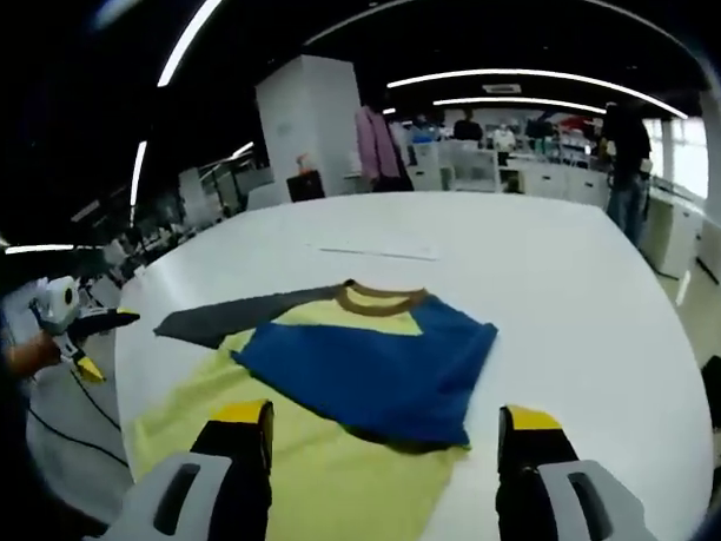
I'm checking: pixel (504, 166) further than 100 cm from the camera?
Yep.
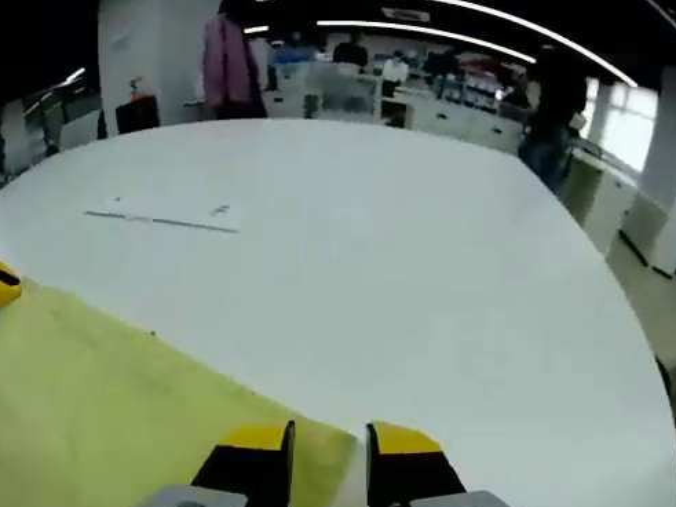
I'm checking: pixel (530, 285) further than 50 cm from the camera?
Nope.
